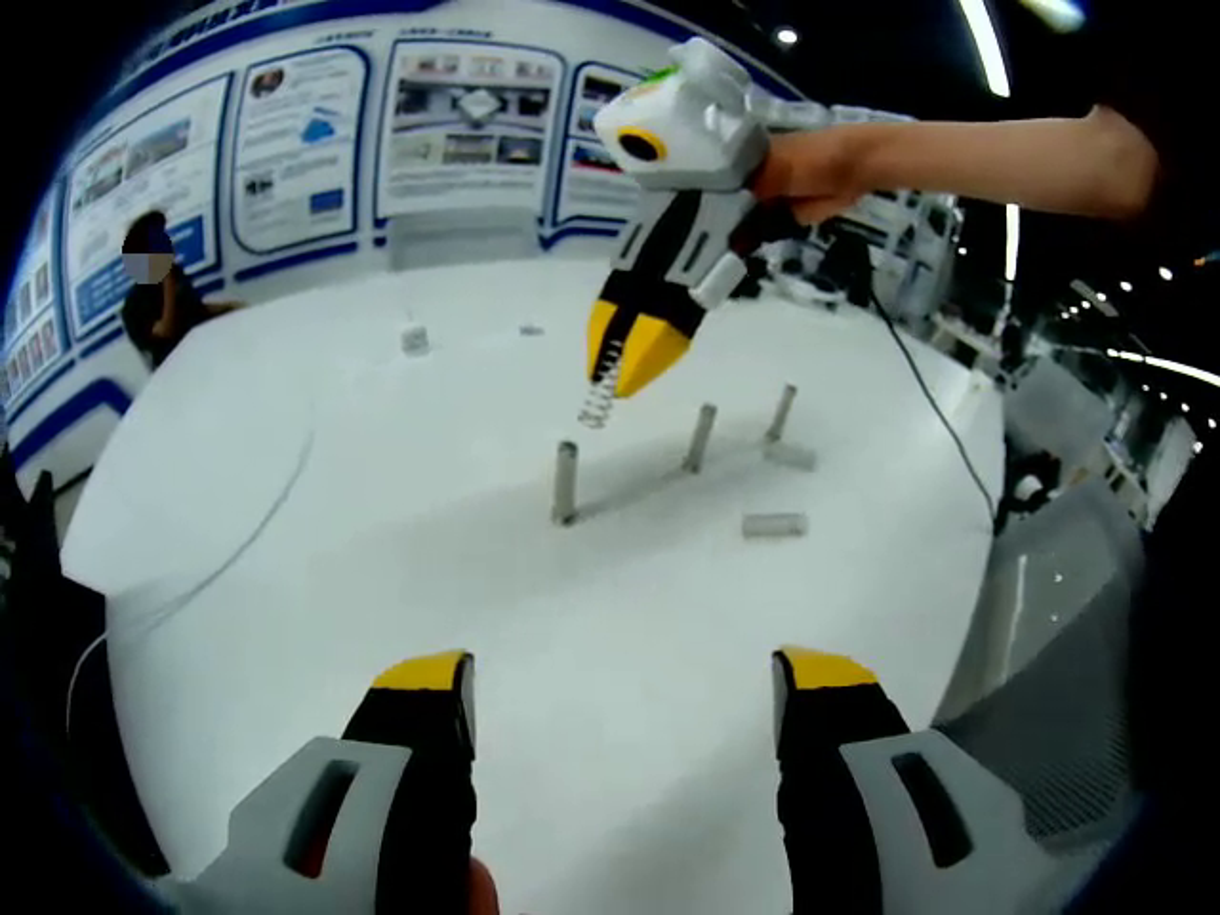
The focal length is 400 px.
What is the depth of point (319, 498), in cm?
23.7
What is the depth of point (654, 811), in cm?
12.8
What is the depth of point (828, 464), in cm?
36.9
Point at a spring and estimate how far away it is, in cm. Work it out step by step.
Location: (599, 401)
Endpoints: (589, 427), (621, 348)
Apparent size = √((621 − 589)² + (427 − 348)²) = 85 px
Real size ≈ 4.9 cm
Distance = focal length × real size ÷ apparent size = 400 × 4.9 ÷ 85 = 23.1 cm
